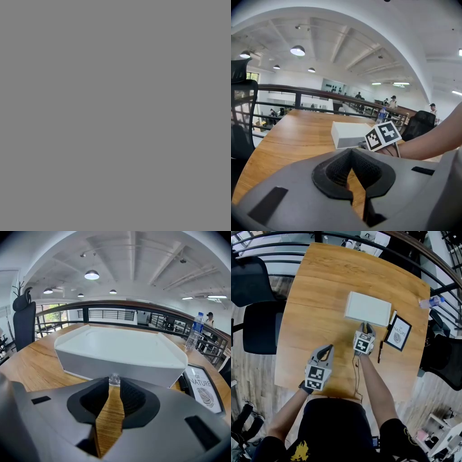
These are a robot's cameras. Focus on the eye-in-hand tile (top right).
Taking depth into account, what's the distance between the spot at column 288, row 136 and the spot at column 380, row 82, in cm?
Answer: 674 cm
Depth estimate for the box at column 348, row 134, please. [cm]
Answer: 32 cm
Quick one: depth of the spot at column 329, row 76, in cm?
Answer: 570 cm
please estimate depth for the spot at column 370, row 95
[cm]
Answer: 593 cm
Can you tell how far the spot at column 291, row 101 is from the camera, in cm?
Answer: 528 cm
How far off is the spot at column 380, row 82 from whoever took this picture, in cm?
Answer: 530 cm
